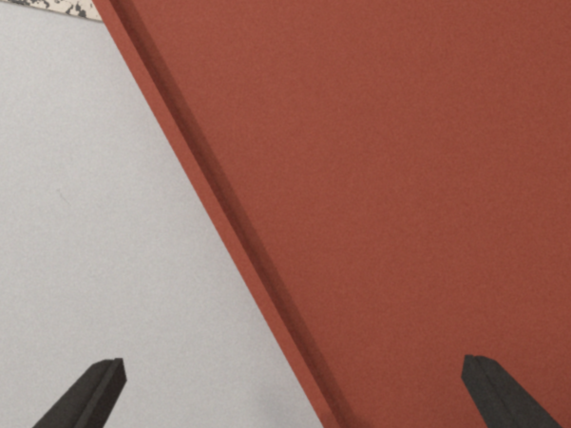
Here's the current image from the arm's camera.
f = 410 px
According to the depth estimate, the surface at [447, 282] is 120 mm from the camera.
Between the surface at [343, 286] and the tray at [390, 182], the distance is 34 mm.
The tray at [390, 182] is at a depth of 119 mm.
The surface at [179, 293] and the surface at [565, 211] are 118 mm apart.
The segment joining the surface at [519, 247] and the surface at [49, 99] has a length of 150 mm.
